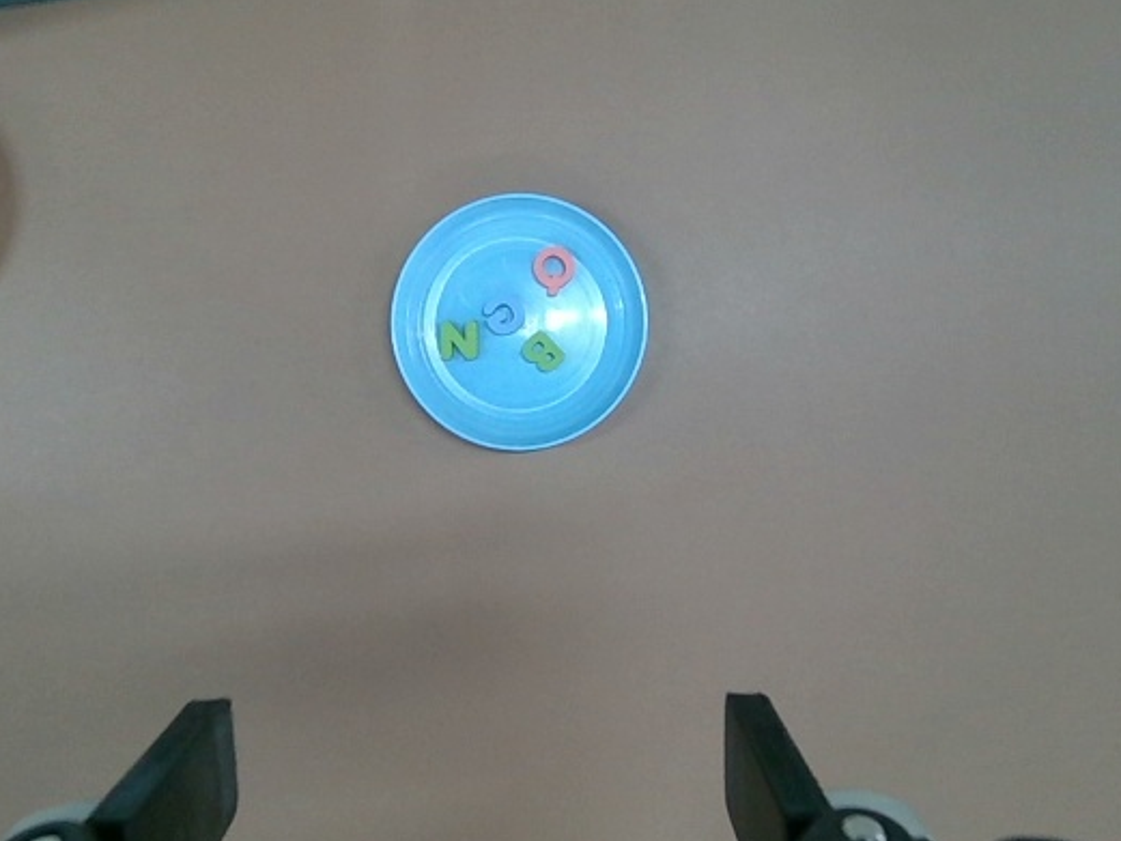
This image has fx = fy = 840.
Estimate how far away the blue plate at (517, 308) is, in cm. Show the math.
Actual size ≈ 19.9 cm
Edges: (519, 194), (519, 450)
Size in the image = 450 - 194 = 256 px
Distance from the camera = focal length × actual size / size in the image = 840 × 19.9 / 256 = 65.3 cm
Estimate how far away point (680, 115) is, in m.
0.659
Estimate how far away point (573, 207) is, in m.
0.643
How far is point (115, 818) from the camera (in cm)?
11.3
